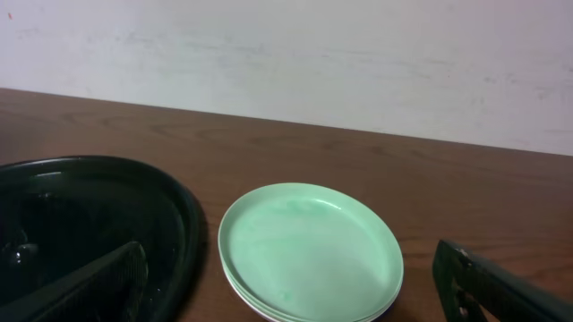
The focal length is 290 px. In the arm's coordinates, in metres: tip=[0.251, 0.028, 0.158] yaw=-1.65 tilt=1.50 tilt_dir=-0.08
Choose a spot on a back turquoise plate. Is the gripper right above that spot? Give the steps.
Back turquoise plate: pixel (309, 249)
Where the gripper would land: below the picture
Gap right in the picture ≈ 0.033 m
Gap up in the picture ≈ 0.159 m
Picture right, in the arm's axes = (cos(yaw), sin(yaw)) = (cos(-1.65), sin(-1.65)) = (-0.079, -0.997)
Picture up, in the arm's axes = (-sin(yaw), cos(yaw)) = (0.997, -0.079)
Move = gap right × picture right + gap up × picture up = 0.033 × (-0.079, -0.997) + 0.159 × (0.997, -0.079) = (0.156, -0.045) m
New position = tip + move = (0.251, 0.028) + (0.156, -0.045) = (0.407, -0.017) m
Distance to move = √(0.156² + (-0.045)²) = 0.162 m
Lined up (within 0.02 m)? 0.162 ≥ 0.02, so no
